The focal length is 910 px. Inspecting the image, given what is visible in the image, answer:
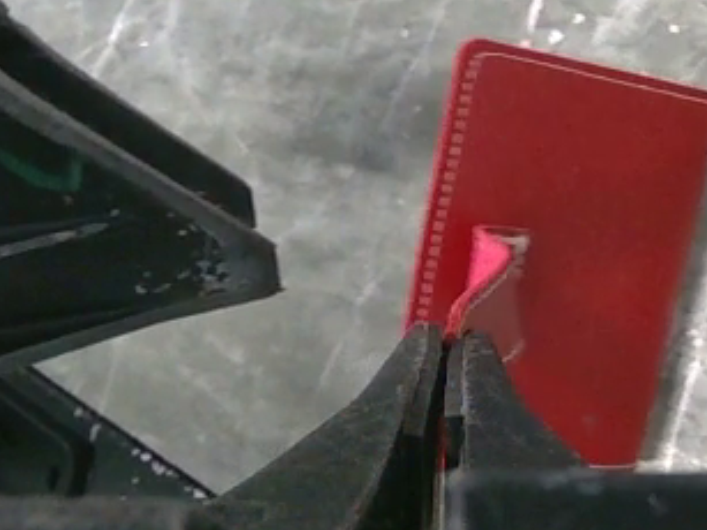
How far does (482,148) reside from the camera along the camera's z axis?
208 mm

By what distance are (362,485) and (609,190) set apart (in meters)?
0.146

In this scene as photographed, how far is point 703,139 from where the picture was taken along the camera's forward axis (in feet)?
0.718

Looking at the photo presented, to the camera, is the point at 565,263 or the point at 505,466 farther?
the point at 565,263

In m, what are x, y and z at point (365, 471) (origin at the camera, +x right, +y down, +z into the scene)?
(0.001, 0.020, 0.090)

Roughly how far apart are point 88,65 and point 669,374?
0.887 ft

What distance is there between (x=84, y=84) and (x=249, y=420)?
14.5 centimetres

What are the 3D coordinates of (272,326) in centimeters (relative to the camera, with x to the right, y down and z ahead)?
(-2.8, 2.2, 33.2)

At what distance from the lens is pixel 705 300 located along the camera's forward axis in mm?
234

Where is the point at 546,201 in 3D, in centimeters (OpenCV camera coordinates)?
(4.6, -1.5, 21.1)

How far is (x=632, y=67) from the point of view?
244 millimetres

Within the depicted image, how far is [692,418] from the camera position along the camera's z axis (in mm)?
237

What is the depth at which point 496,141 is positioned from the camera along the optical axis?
207mm

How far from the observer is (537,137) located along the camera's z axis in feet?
0.681

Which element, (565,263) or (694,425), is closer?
(565,263)

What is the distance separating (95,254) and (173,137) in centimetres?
6.6

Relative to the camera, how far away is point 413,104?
29.1 cm

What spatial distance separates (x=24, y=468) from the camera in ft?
1.348

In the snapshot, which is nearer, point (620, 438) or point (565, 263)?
point (565, 263)

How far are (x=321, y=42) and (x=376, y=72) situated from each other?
0.026 metres

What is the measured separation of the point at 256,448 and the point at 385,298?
0.267 ft

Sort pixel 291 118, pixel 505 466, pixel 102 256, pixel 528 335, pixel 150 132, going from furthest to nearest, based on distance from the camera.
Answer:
pixel 291 118, pixel 150 132, pixel 528 335, pixel 102 256, pixel 505 466

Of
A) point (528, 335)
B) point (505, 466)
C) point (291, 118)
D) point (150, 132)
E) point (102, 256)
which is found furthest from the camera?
point (291, 118)
